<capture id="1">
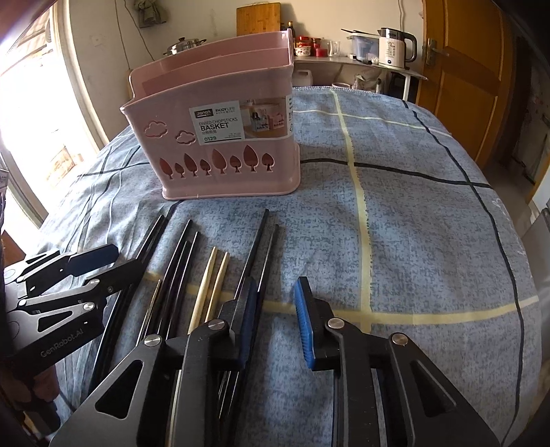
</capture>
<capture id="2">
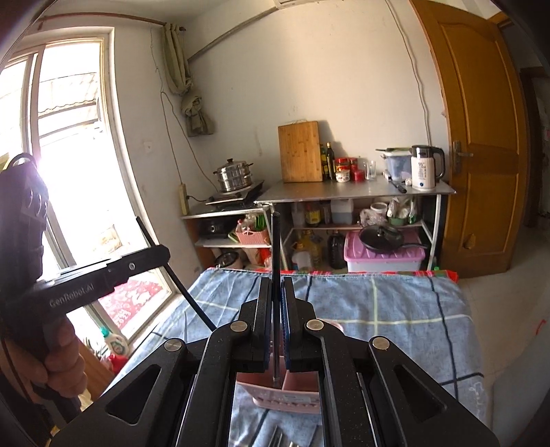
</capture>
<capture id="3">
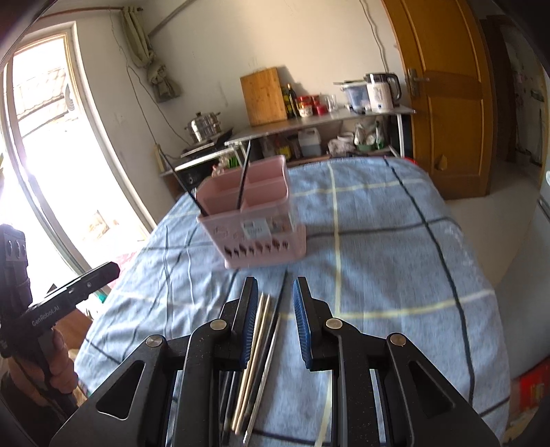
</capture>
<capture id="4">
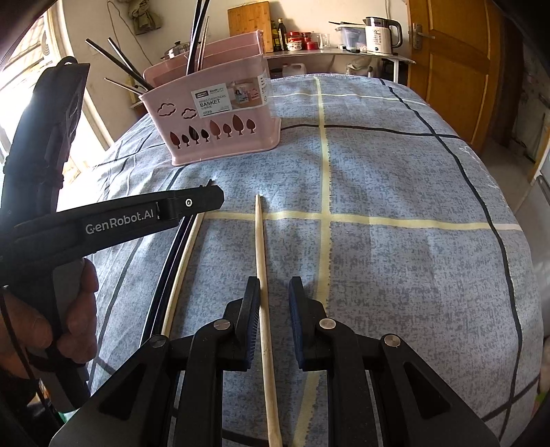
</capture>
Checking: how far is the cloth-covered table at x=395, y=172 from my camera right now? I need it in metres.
Around 0.169 m.

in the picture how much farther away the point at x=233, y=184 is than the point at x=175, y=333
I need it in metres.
Around 0.078 m.

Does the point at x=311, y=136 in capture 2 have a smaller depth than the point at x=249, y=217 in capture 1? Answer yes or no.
No.

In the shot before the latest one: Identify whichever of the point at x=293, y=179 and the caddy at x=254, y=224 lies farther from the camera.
The point at x=293, y=179.

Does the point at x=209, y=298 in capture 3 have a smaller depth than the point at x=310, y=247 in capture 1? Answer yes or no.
No.

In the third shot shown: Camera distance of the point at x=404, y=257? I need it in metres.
Around 0.264 m.

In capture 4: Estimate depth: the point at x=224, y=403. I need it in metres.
Around 0.088 m.

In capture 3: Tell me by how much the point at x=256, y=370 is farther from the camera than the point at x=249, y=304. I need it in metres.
Around 0.113 m.

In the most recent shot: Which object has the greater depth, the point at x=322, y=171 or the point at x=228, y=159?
The point at x=228, y=159.

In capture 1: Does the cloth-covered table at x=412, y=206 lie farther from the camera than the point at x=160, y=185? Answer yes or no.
No.

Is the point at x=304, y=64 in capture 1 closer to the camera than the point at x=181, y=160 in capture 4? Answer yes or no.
No.

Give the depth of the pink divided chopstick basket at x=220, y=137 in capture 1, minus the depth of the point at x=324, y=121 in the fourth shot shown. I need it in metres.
-0.100 m.

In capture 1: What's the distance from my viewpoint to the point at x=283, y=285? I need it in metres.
Around 0.132 m.

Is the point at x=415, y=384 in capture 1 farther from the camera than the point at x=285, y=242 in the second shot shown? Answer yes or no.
No.

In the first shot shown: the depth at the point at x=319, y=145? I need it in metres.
Around 0.229 m.

